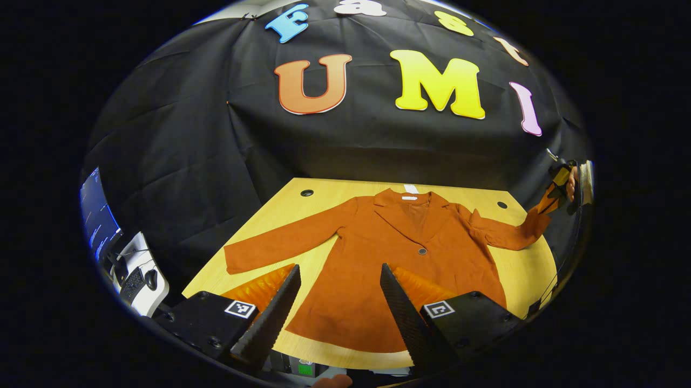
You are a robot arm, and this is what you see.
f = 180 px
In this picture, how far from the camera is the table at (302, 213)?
560 millimetres

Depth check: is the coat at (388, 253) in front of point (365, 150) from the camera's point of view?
yes

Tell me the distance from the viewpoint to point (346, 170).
718 millimetres

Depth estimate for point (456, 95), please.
401 millimetres

